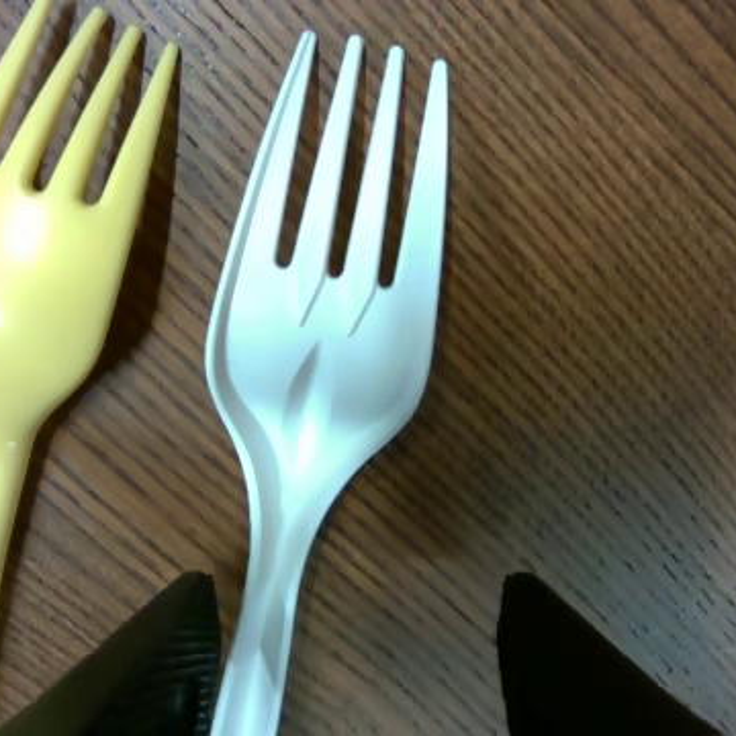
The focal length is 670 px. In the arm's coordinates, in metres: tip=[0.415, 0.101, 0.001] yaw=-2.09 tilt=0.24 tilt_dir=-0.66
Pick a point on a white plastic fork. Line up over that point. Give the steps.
White plastic fork: pixel (319, 338)
Going straight down, the gripper lands at: (356, 558)
Error right in the image ≈ -0.005 m
Error up in the image ≈ 0.037 m
Image right, in the arm's axes = (cos(yaw), sin(yaw)) = (cos(-2.09), sin(-2.09)) = (-0.496, -0.868)
Image up, in the arm's axes = (-sin(yaw), cos(yaw)) = (0.868, -0.496)
Move = error right · image right + error up · image up = -0.005 · (-0.496, -0.868) + 0.037 · (0.868, -0.496) = (0.035, -0.014) m
Goal = tip + move = (0.415, 0.101) + (0.035, -0.014) = (0.450, 0.087) m
Distance to move = √(0.035² + (-0.014)²) = 0.038 m
Lined up already (within 0.02 m)? 0.038 ≥ 0.02, so no
